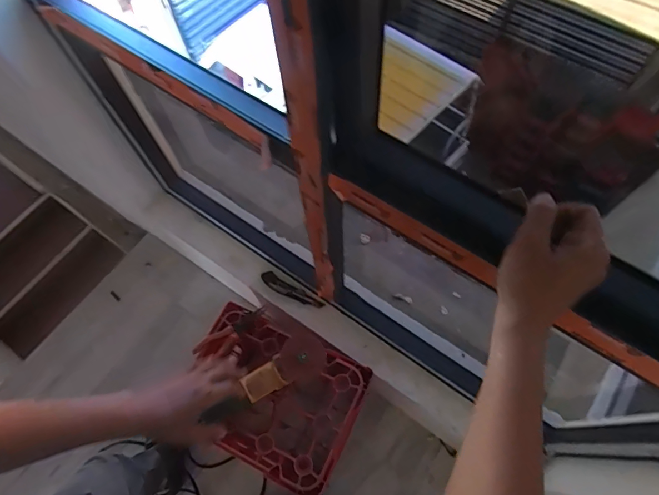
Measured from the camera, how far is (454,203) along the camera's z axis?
0.555m

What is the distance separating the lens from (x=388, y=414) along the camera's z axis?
4.316ft

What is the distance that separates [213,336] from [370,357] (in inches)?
14.97

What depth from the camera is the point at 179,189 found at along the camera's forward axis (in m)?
1.249

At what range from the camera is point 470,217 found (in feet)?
1.811

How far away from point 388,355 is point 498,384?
75.8 centimetres

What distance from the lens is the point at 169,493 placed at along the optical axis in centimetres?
123.4

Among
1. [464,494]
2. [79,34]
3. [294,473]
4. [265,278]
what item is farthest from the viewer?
[265,278]

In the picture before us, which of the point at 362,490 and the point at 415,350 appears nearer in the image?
the point at 415,350

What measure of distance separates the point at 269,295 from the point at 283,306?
47 millimetres

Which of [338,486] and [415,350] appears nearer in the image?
[415,350]

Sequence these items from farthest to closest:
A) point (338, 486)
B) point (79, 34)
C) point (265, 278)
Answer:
point (338, 486)
point (265, 278)
point (79, 34)

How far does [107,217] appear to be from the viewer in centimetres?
176.2

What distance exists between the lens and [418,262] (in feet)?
5.067

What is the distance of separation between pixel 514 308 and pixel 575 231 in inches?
3.26

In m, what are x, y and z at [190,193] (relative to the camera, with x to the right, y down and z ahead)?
(-0.398, -0.155, 1.257)

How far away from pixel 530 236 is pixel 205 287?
4.328 ft

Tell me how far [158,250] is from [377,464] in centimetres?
101.7

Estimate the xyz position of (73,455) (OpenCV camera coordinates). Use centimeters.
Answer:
(-75.3, 60.9, 129.0)

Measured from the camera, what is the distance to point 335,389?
1010mm

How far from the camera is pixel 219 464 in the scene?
129.1 centimetres

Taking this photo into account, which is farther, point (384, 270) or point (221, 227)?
point (384, 270)

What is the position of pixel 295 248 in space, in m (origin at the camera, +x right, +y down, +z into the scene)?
(-0.092, 0.002, 1.198)
